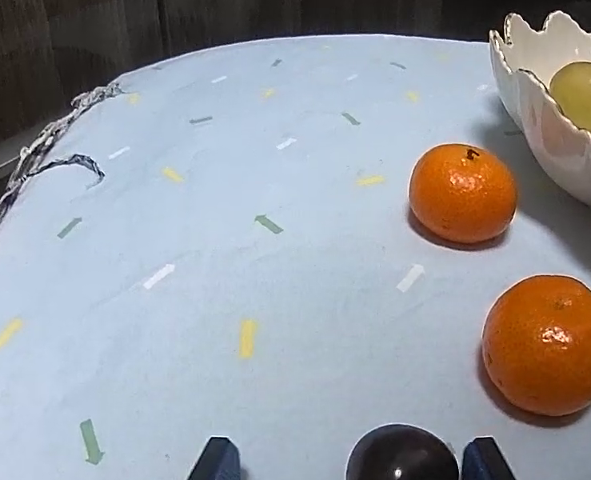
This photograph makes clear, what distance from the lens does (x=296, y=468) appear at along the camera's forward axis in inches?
4.93

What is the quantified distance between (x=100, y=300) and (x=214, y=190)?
80 millimetres

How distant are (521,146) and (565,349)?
0.187 meters

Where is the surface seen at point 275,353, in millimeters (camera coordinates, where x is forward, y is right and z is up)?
(158, -7, -37)

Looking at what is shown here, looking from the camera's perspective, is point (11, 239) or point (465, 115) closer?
point (11, 239)

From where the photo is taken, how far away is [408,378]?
0.147 meters

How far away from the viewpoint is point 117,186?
242mm

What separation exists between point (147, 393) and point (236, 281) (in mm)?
56

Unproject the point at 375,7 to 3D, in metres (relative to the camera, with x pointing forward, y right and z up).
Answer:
(0.641, 0.105, 0.337)

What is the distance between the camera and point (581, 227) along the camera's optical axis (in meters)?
0.207

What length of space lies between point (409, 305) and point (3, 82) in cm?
44.0

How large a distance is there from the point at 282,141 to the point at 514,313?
0.174 m

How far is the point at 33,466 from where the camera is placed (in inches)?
4.91

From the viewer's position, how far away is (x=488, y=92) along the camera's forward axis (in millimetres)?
335

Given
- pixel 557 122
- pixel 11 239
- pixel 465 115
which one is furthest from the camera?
pixel 465 115

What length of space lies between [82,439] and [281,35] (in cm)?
55.1

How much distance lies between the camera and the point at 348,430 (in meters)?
0.134

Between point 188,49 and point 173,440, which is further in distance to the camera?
point 188,49

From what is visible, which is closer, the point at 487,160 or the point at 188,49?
the point at 487,160

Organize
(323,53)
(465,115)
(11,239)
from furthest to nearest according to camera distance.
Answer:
(323,53)
(465,115)
(11,239)

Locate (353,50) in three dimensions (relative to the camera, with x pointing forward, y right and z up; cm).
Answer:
(40.1, 4.6, 16.5)

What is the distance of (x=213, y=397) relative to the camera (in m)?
0.145

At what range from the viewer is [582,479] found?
113 millimetres
